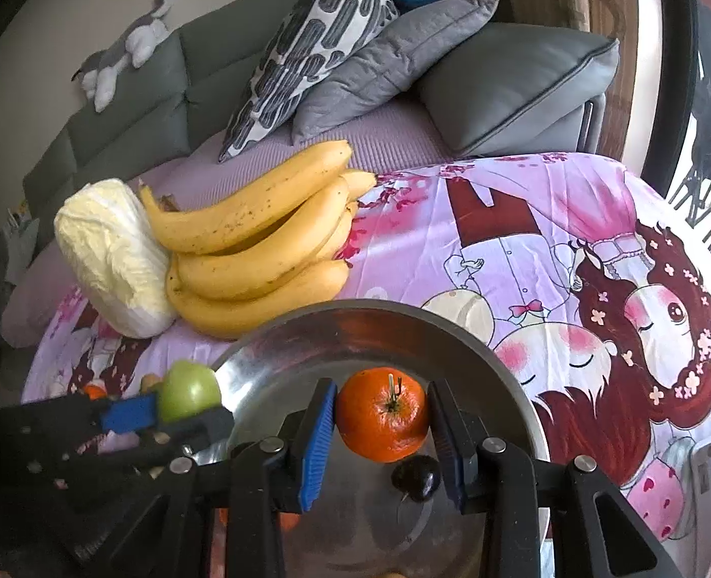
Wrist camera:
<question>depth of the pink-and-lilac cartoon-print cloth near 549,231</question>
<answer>That's 0.246 m.</answer>
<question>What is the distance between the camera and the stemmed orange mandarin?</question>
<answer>Around 0.106 m.</answer>
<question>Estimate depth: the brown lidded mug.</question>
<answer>This photo doesn't show any brown lidded mug.</answer>
